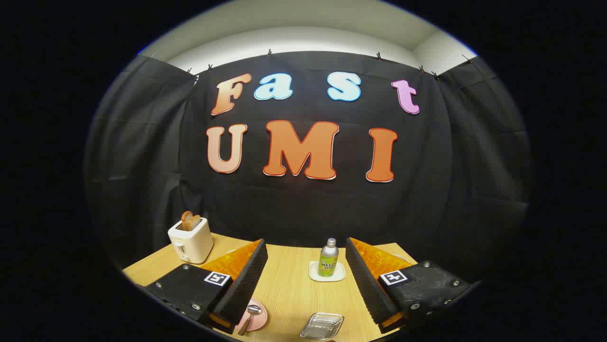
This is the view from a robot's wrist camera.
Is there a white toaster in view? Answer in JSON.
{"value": true}
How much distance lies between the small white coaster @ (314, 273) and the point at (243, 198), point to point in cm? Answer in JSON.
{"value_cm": 58.1}
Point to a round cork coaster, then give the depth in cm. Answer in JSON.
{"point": null, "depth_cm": null}
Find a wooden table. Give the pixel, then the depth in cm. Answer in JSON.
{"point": [289, 289], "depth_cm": 38.5}
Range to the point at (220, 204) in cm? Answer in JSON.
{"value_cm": 84.3}
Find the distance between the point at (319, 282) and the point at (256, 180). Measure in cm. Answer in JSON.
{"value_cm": 62.8}
